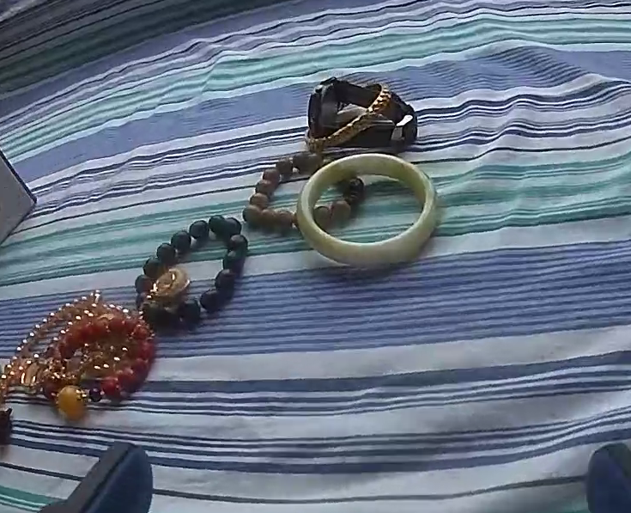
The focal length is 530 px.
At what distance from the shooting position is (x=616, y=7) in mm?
395

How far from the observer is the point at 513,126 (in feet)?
1.019

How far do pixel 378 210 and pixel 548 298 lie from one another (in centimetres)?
11.1

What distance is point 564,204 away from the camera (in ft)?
0.866

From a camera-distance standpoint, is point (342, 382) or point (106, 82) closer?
point (342, 382)

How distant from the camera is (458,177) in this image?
0.298 metres

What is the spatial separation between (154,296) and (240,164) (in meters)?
0.121

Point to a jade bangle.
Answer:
(366, 209)

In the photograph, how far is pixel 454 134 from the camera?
0.328 metres

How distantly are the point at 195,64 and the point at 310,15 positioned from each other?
0.427 ft

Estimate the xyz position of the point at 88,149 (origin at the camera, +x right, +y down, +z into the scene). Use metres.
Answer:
(-0.218, -0.103, 0.465)

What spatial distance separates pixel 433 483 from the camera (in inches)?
7.48

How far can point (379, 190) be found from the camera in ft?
1.018

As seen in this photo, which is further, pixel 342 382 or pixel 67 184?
pixel 67 184

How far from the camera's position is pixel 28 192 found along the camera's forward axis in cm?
42.3

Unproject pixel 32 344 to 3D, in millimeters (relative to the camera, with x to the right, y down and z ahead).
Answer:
(-190, 55, 312)

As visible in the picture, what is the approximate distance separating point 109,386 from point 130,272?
89 mm

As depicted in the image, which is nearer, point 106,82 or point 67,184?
point 67,184
